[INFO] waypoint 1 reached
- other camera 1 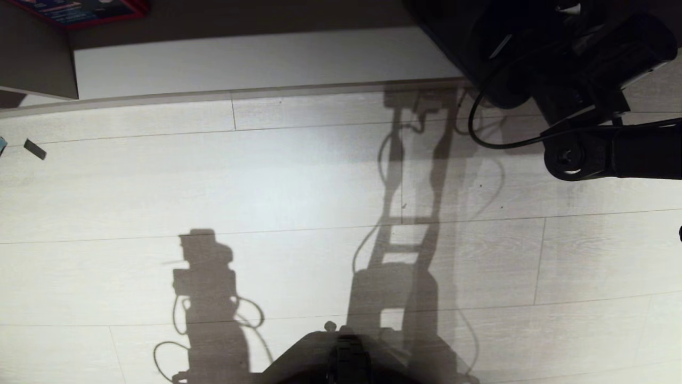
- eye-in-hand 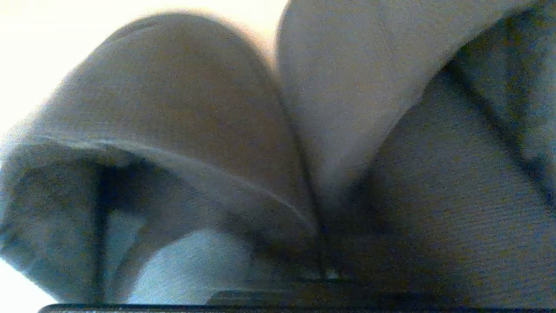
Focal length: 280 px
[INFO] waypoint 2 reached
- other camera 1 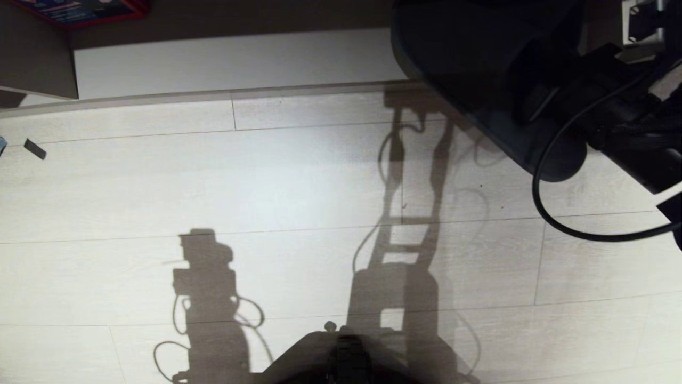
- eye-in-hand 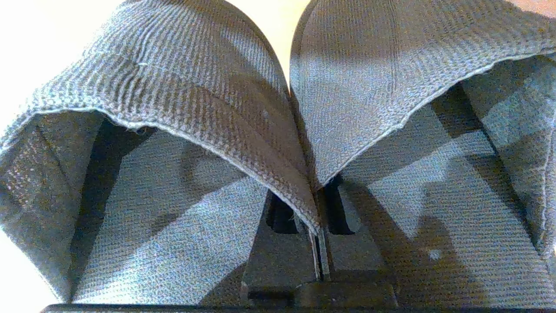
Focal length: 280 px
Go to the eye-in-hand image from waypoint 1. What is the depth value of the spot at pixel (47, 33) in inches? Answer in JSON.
{"value_in": 7.0}
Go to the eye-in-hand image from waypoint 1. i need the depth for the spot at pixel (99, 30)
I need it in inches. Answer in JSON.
{"value_in": 7.0}
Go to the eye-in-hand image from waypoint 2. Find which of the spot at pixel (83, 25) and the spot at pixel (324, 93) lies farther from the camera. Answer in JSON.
{"value": "spot at pixel (83, 25)"}
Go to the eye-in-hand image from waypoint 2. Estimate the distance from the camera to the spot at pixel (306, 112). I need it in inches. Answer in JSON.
{"value_in": 5.0}
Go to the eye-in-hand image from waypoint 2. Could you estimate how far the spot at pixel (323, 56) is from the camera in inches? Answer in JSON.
{"value_in": 5.2}
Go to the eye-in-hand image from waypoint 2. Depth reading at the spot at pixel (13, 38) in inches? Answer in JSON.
{"value_in": 12.6}
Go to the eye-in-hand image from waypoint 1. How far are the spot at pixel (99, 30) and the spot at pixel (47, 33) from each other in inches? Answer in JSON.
{"value_in": 1.3}
